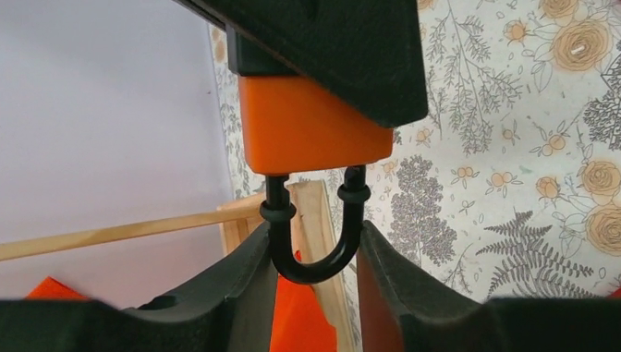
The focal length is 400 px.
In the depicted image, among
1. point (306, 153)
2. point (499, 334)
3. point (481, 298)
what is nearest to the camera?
point (499, 334)

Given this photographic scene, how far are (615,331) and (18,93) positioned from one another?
0.745 metres

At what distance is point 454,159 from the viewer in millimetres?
397

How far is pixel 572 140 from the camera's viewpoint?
1.027 feet

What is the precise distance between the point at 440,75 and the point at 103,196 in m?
0.542

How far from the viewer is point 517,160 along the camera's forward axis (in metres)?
0.348

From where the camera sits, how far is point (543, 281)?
0.338 m

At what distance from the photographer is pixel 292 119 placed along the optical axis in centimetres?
9.8

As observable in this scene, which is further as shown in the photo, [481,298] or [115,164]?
[115,164]

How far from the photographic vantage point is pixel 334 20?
8.4cm

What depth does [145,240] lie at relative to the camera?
0.664 meters

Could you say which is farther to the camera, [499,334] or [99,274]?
[99,274]

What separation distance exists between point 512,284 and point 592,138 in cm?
14.6

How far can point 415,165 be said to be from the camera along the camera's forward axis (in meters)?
0.435

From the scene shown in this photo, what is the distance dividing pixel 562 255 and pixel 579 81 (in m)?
0.143

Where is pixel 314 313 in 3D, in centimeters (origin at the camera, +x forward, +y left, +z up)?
(45.3, -0.5, -15.7)

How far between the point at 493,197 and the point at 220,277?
1.112 feet

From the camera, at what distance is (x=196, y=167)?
749mm

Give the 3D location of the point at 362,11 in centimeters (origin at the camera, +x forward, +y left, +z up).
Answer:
(8.5, -1.1, 3.5)

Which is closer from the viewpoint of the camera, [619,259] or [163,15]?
[619,259]

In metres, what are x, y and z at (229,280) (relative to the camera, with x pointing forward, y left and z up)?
(0.088, 0.018, -0.023)

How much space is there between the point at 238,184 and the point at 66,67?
1.103 ft

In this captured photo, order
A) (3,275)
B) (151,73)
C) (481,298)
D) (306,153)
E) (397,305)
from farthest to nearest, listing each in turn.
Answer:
(151,73) > (3,275) > (481,298) > (306,153) > (397,305)
